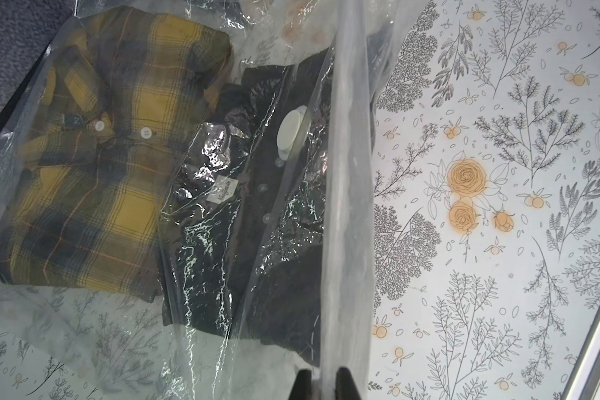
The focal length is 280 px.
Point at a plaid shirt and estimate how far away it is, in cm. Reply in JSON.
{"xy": [139, 65], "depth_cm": 32.1}
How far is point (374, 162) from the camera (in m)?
0.32
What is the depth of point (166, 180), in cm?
30.5
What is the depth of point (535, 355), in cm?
25.6
